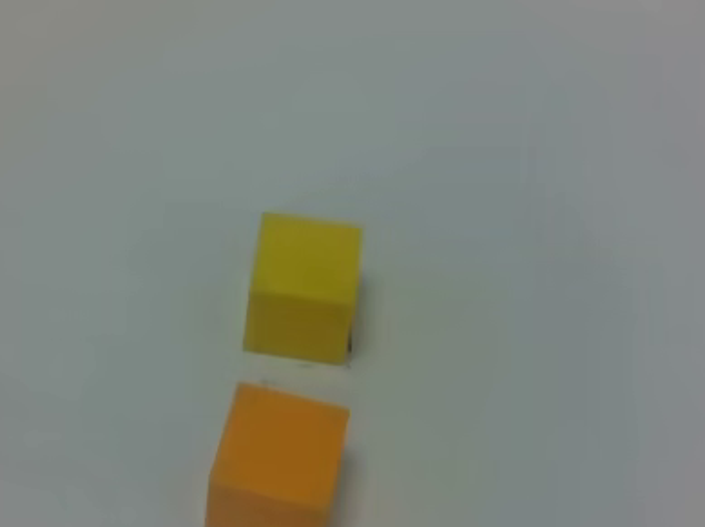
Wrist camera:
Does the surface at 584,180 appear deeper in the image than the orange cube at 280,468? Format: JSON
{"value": true}

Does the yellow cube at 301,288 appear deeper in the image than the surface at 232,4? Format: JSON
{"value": false}

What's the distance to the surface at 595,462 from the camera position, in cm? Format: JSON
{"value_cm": 42.5}

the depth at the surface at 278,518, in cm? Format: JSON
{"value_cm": 36.4}

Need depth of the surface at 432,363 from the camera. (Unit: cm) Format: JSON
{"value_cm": 44.5}

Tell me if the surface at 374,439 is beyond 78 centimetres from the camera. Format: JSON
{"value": false}

